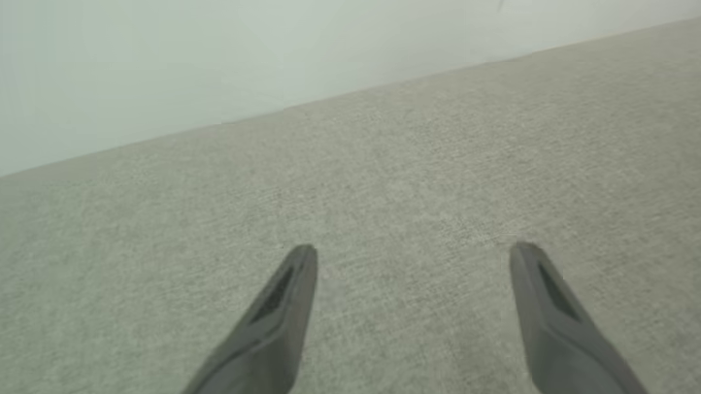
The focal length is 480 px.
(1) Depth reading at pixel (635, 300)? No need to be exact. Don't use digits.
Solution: one hundred thirty-two millimetres
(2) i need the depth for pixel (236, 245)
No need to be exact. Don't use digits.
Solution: one hundred eighty-eight millimetres
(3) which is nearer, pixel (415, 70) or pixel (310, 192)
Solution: pixel (310, 192)
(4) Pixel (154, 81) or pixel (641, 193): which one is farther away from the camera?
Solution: pixel (154, 81)
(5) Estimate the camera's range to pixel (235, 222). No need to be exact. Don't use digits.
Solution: two hundred one millimetres
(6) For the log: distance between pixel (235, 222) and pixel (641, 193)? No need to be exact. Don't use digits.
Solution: one hundred sixty-three millimetres
